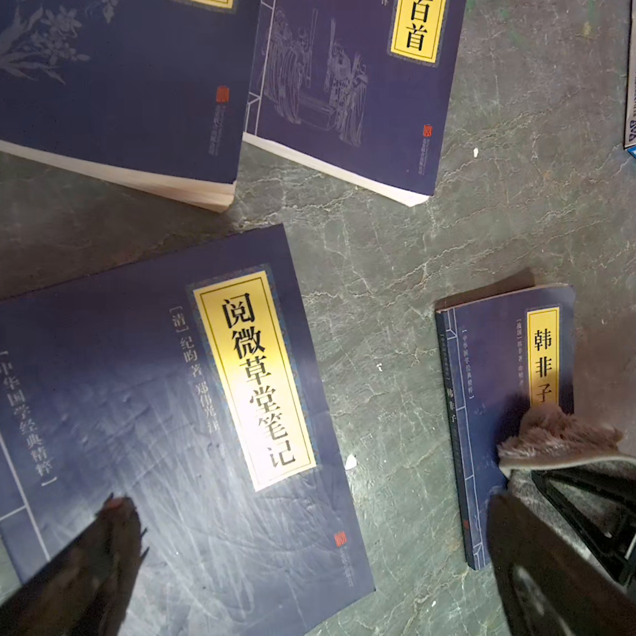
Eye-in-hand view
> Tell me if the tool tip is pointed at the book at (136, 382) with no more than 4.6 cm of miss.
No.
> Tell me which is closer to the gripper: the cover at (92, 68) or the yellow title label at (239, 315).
yellow title label
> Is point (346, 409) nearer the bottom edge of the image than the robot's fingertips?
No.
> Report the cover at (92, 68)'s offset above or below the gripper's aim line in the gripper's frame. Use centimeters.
10.0 up
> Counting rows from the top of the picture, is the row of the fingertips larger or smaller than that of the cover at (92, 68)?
Larger.
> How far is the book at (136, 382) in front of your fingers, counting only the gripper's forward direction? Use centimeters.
5.5
